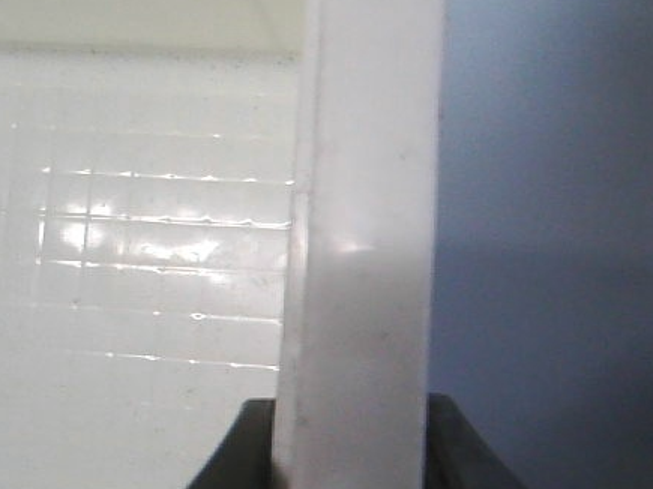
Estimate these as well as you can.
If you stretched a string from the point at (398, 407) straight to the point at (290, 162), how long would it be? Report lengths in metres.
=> Around 0.318 metres, point to point.
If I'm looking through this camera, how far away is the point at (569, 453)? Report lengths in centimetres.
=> Roughly 102.1 centimetres.
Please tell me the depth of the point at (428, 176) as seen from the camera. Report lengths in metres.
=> Close to 0.087 metres.
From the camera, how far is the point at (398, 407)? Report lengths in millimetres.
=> I'd say 82 millimetres.
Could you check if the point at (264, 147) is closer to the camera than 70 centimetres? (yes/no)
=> yes
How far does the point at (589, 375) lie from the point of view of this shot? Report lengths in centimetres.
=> Looks like 103.0 centimetres.
